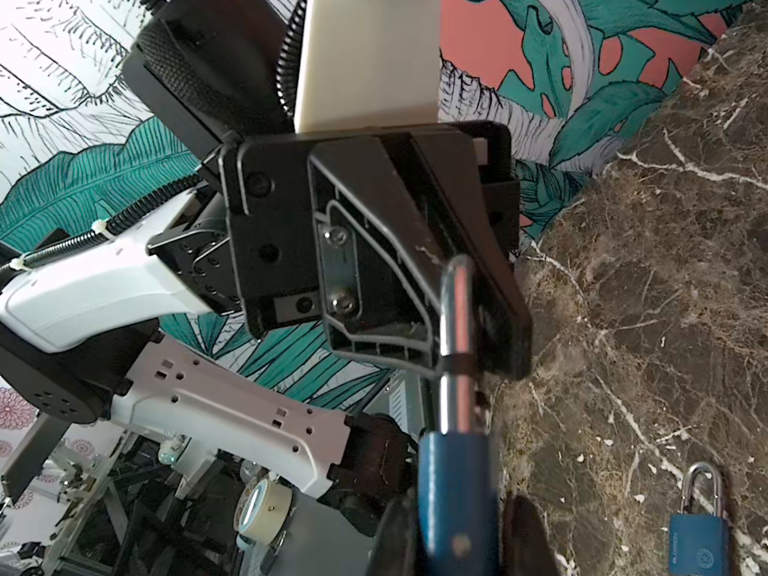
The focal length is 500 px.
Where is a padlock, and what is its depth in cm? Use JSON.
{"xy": [696, 530], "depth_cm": 33.2}
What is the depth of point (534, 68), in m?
0.680
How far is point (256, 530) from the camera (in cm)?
79.5
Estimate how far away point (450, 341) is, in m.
0.092
